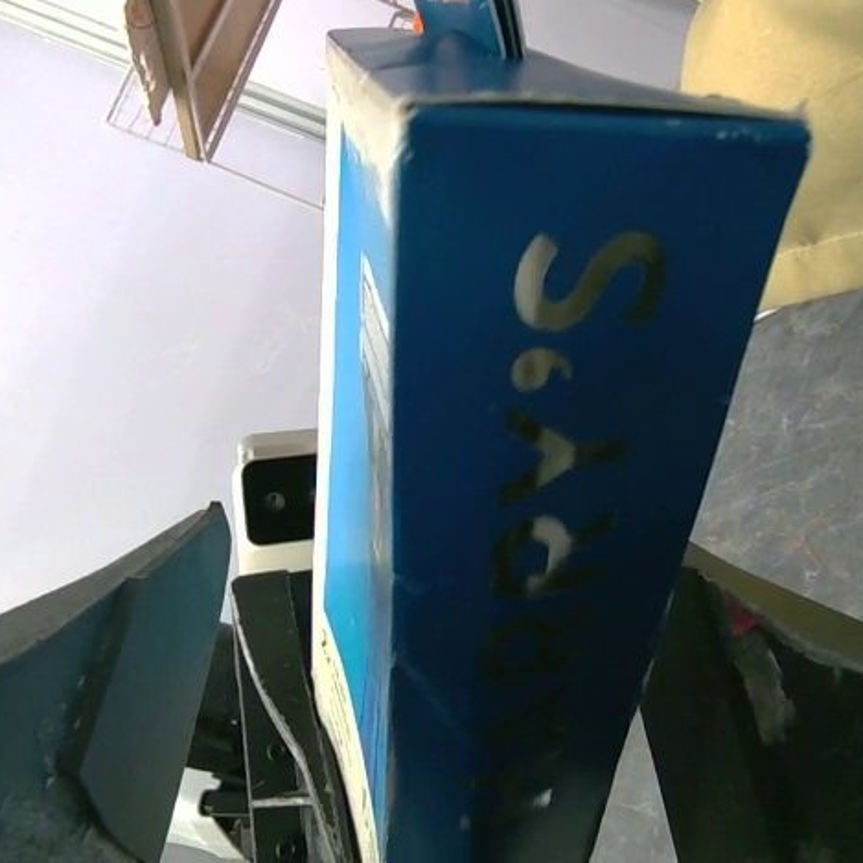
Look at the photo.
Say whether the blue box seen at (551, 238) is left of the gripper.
no
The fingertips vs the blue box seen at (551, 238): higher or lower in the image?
lower
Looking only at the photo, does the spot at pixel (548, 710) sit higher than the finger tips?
no
